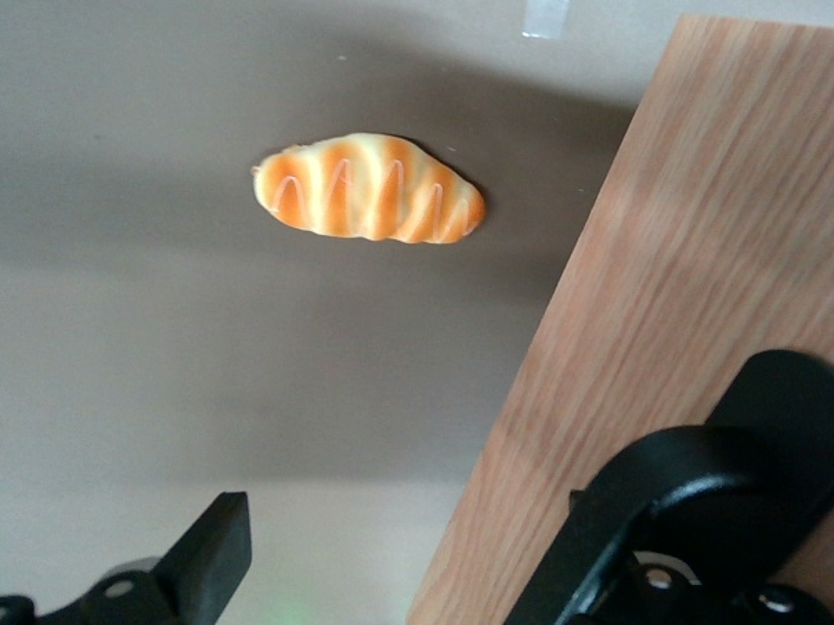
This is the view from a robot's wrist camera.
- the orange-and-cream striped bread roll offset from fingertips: 2.9 cm to the left, 9.0 cm up, 14.8 cm forward.
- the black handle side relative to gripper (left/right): Right.
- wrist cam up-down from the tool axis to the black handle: 3.6 cm up.
